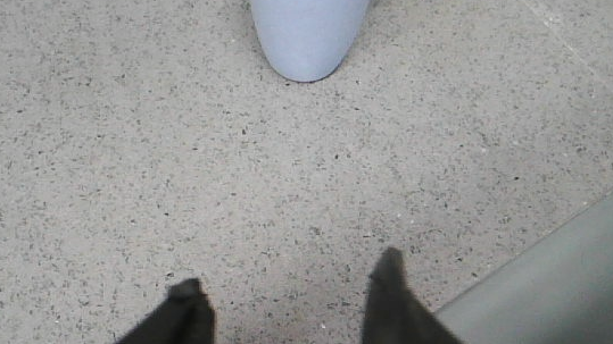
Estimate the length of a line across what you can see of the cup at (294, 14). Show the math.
Real span ≈ 6.5 cm
Endpoints: (253, 14), (364, 14)
Span in the image = 364 − 253 = 111 px
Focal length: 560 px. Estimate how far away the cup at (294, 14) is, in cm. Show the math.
Distance = focal length × real span ÷ span in the image = 560 × 6.5 ÷ 111 = 32.8 cm
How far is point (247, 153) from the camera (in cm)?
35.5
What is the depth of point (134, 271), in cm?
32.1
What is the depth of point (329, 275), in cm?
32.6
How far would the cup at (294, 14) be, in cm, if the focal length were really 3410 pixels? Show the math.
Distance = focal length × real span ÷ span in the image = 3410 × 6.5 ÷ 111 = 199.7 cm
